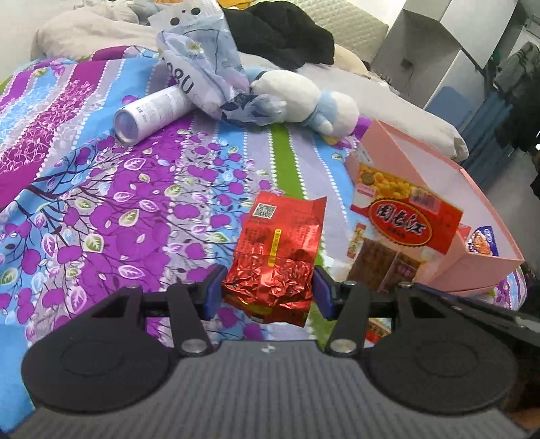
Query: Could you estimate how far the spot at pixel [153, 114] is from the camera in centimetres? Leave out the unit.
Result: 30.9
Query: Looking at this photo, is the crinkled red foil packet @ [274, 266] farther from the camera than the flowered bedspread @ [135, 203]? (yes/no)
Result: no
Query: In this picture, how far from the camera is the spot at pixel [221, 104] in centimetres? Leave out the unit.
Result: 35.7
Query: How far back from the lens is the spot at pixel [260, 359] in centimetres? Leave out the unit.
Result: 5.5
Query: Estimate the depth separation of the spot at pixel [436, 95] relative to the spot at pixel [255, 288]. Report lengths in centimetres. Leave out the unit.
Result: 145.1
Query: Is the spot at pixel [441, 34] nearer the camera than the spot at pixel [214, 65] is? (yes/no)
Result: no
